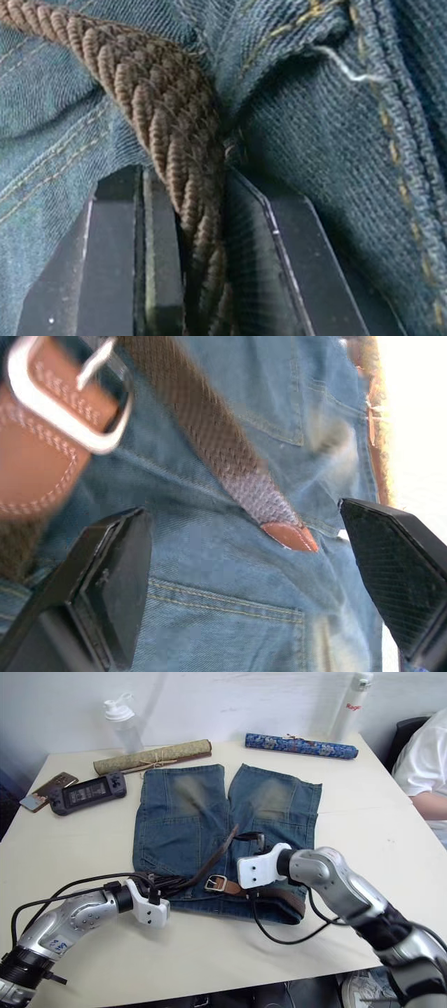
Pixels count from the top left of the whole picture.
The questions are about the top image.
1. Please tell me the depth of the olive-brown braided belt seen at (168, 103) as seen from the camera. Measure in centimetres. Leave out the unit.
7.8
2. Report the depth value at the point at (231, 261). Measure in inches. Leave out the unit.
3.0
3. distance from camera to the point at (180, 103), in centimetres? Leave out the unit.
7.9
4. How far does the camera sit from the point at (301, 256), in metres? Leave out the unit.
0.064
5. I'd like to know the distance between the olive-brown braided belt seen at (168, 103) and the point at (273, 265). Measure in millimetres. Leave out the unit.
28
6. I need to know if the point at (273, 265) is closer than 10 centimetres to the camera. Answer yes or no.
yes
